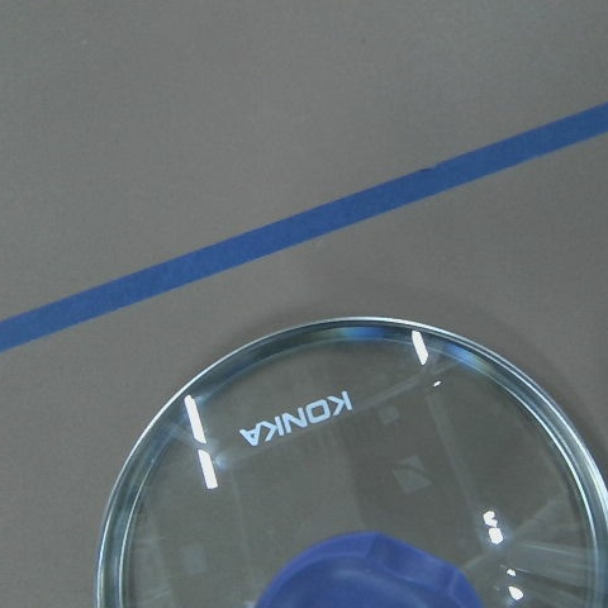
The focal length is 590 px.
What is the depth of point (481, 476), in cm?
20.7
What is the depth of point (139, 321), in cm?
20.7
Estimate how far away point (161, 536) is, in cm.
20.1
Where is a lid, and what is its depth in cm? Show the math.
Pixel: (374, 462)
Edge pixels: (127, 462), (593, 462)
Size in pixels = 593 - 127 = 466 px
Physical size ≈ 16.0 cm
Distance from the camera = focal length · physical size / size in pixels = 590 · 16.0 / 466 = 20.3 cm
